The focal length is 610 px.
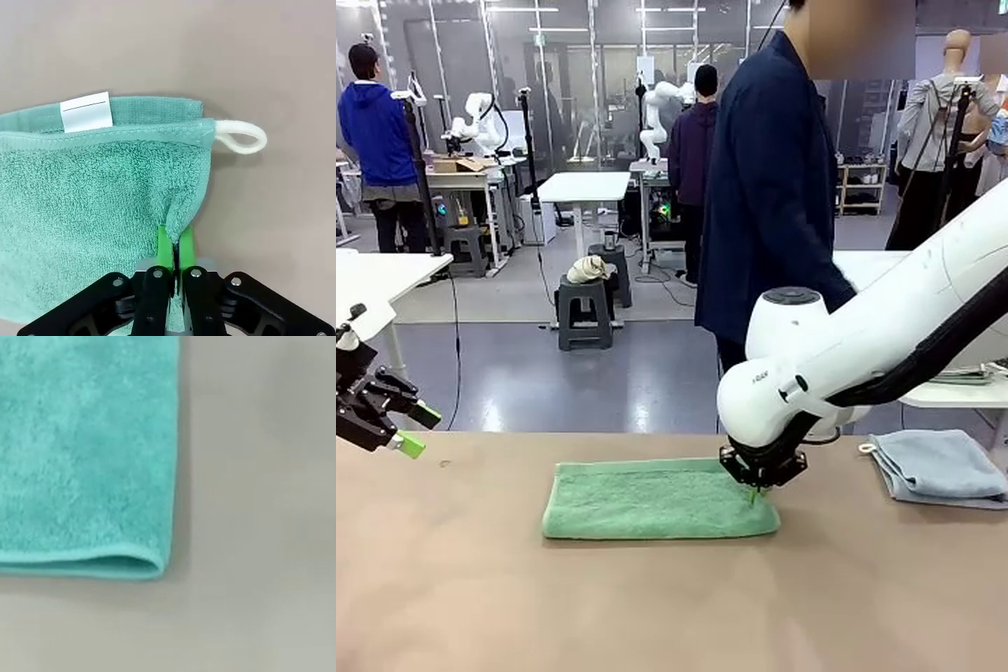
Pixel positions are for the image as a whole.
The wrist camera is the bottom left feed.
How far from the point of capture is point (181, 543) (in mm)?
375

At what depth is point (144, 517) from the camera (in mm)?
381

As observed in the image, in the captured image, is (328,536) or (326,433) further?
(326,433)

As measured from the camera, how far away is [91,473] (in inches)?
15.65

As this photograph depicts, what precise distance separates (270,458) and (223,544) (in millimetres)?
78

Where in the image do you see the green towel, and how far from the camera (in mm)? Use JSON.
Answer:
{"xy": [48, 409], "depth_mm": 426}

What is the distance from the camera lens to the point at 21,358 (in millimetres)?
455

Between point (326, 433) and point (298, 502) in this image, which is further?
point (326, 433)

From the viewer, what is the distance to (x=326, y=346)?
487mm

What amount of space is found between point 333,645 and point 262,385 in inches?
8.10

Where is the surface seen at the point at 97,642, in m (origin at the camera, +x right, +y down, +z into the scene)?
(-0.040, 0.077, 0.336)

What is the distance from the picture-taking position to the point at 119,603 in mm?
349

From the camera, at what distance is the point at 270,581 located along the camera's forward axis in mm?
363

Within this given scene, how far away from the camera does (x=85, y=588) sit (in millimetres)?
354

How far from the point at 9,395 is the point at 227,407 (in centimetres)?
15.8

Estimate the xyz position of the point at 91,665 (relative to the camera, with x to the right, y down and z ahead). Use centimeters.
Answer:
(-4.2, 8.9, 32.8)

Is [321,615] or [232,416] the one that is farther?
[232,416]

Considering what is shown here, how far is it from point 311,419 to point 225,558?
0.136 metres
